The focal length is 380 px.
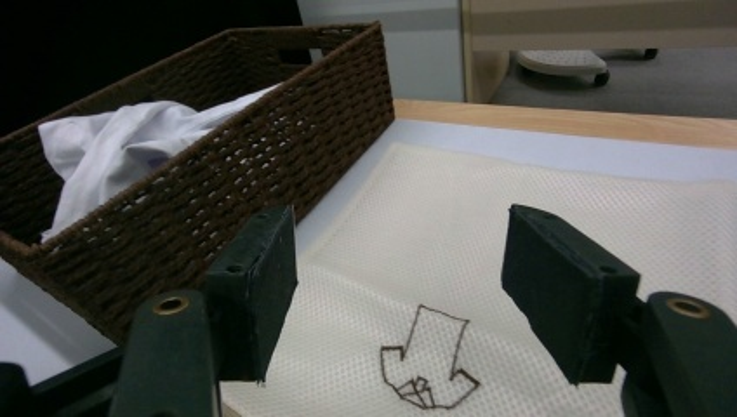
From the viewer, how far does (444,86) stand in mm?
1478

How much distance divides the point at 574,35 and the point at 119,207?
1395 mm

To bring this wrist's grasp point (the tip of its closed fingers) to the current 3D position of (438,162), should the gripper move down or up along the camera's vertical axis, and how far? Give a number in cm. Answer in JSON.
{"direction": "up", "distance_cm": 5.2}

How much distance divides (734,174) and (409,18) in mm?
1295

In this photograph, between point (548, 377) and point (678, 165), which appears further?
point (678, 165)

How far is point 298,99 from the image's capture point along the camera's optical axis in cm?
32.7

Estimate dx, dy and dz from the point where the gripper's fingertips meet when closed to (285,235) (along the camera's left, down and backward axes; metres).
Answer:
(0.031, 0.001, 0.010)

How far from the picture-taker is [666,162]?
32.1 centimetres

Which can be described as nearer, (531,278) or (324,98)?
(531,278)

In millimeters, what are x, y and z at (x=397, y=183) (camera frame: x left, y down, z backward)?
(-29, -24, -369)

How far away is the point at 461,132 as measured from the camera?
426mm

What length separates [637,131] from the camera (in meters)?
0.388

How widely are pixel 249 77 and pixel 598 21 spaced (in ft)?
3.713

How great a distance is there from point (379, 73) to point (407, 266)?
0.240 m

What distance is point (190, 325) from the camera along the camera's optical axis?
2.52 inches

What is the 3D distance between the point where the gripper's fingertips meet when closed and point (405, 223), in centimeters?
21.6

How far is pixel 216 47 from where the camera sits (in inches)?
20.49

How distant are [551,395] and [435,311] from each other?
81mm

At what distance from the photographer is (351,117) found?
1.301ft

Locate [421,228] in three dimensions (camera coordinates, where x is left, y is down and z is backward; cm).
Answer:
(-4.5, 1.7, -31.9)

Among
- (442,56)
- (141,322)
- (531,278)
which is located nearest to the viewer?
(141,322)

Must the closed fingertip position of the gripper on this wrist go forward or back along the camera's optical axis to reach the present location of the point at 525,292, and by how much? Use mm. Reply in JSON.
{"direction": "back", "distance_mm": 19}

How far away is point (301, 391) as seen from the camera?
0.752ft

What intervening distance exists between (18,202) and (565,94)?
5.606 ft

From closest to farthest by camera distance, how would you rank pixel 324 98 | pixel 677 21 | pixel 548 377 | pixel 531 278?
pixel 531 278, pixel 548 377, pixel 324 98, pixel 677 21

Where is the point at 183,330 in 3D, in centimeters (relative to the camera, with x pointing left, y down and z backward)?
(3.1, 2.1, -6.3)

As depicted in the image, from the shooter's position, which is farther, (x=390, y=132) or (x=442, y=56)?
(x=442, y=56)
